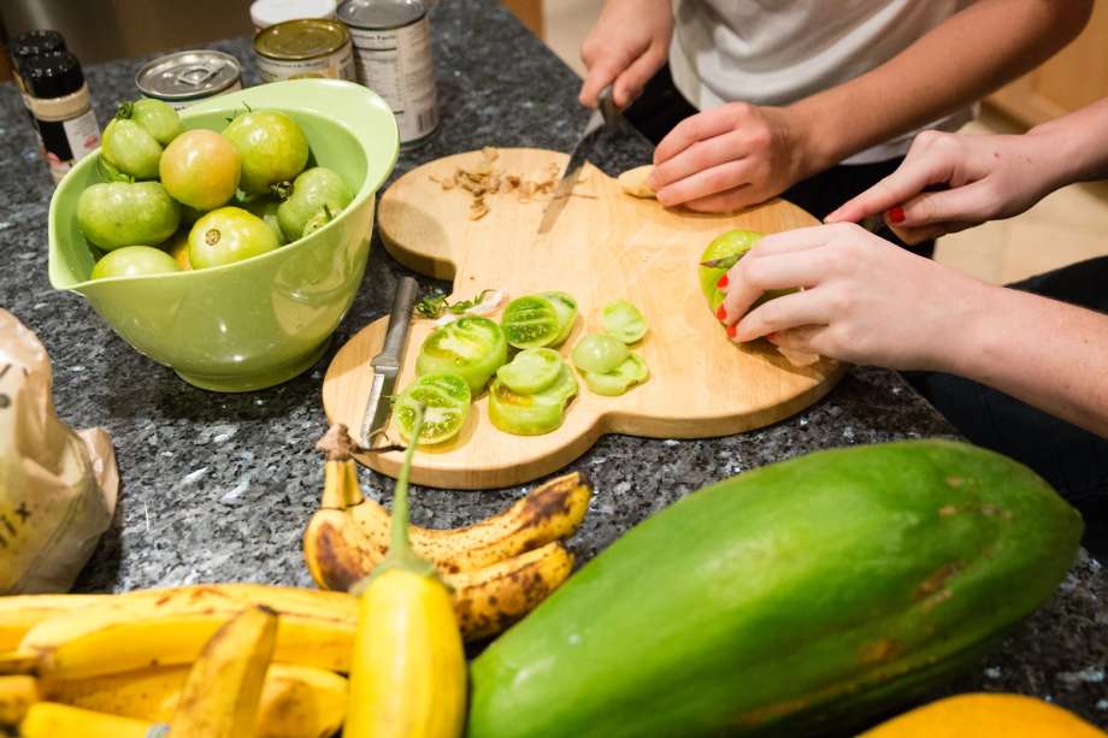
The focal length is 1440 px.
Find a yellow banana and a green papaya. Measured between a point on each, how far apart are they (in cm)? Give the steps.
Yellow banana: at (188, 630), depth ≈ 80.6 cm
Green papaya: at (785, 598), depth ≈ 77.7 cm
Difference in the image plane ≈ 33.1 cm
Depth difference = 80.6 − 77.7 = 2.9 cm
Straight-line distance = √(difference in the image plane² + depth difference²) = √(33.1² + 2.9²) = 33.2 cm
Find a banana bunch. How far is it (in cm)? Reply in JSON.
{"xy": [463, 554], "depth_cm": 90.2}
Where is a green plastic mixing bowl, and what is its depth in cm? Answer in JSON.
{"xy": [257, 289], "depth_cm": 98.1}
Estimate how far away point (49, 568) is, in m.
0.91
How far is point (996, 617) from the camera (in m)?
0.81
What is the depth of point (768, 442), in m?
1.05
